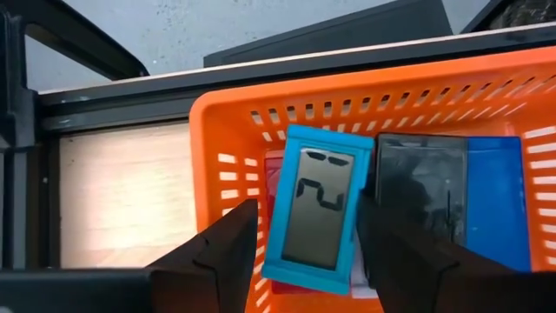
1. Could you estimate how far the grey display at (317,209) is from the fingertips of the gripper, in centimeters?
Around 0.5 centimeters, I'd say.
